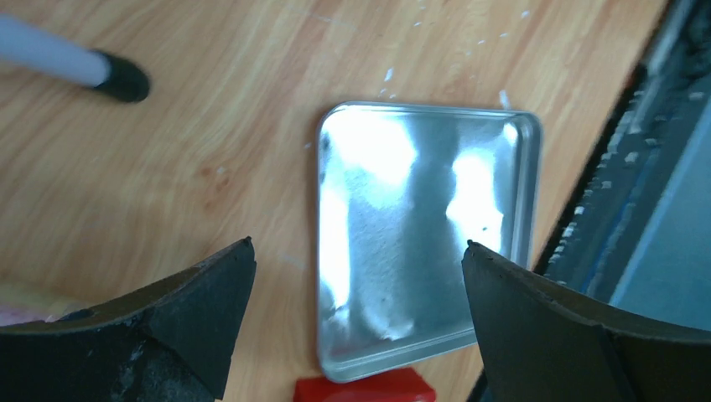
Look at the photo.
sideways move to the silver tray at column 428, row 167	4.8cm to the right.
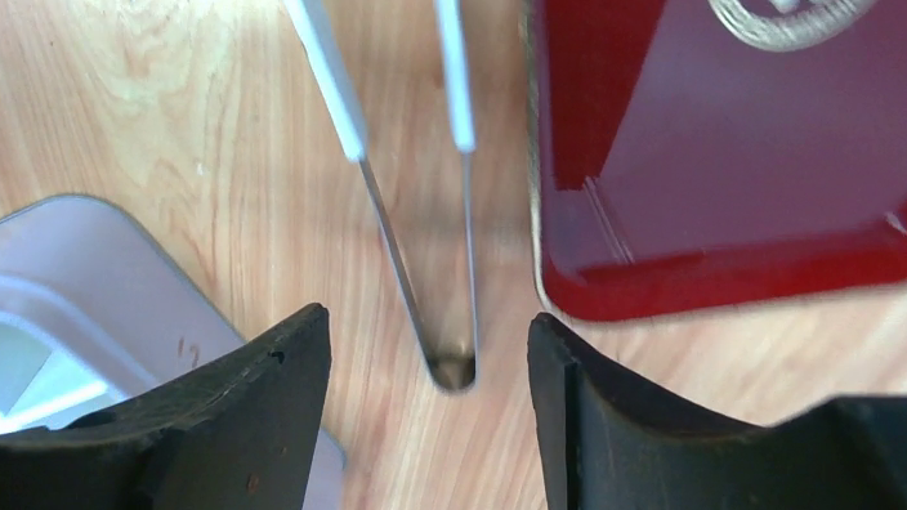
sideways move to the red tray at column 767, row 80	10.7cm to the right.
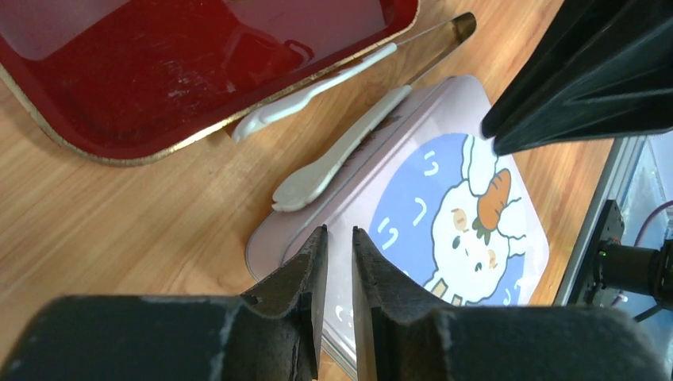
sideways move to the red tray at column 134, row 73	10.0cm to the left.
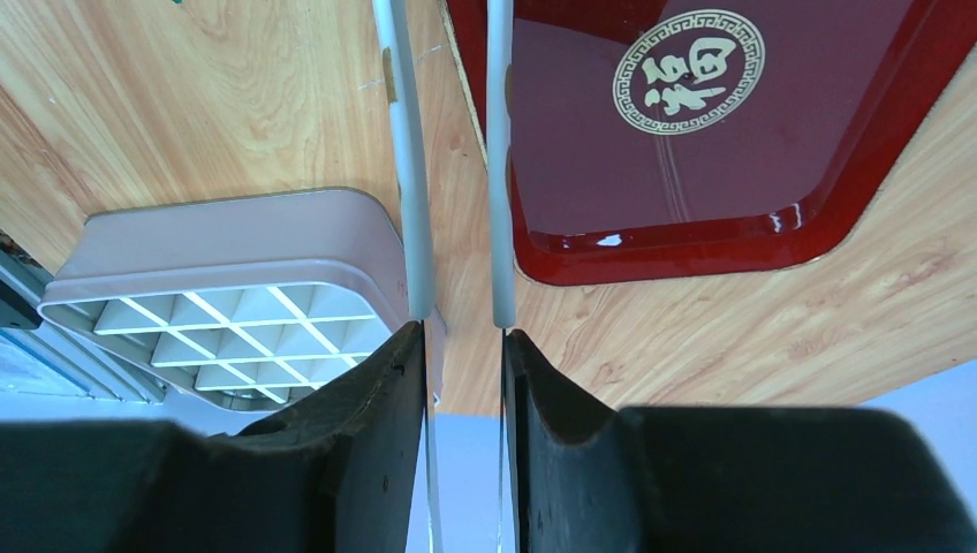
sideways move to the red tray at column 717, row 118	10.4cm to the right.
